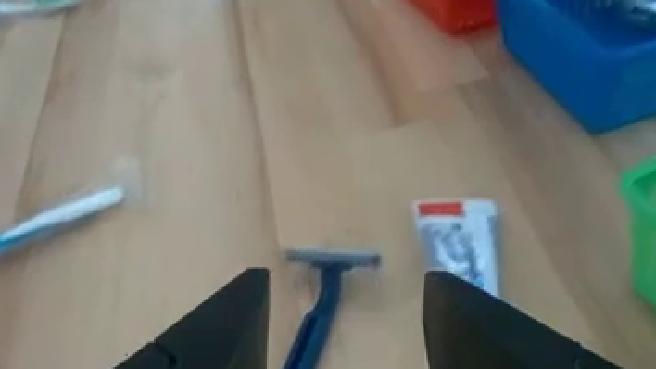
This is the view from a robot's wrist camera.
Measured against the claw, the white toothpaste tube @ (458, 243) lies right.
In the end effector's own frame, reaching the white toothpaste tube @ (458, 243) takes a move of 5 centimetres right, 5 centimetres down and 13 centimetres forward.
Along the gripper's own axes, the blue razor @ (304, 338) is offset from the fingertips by 1 centimetre to the left, 8 centimetres down and 11 centimetres forward.
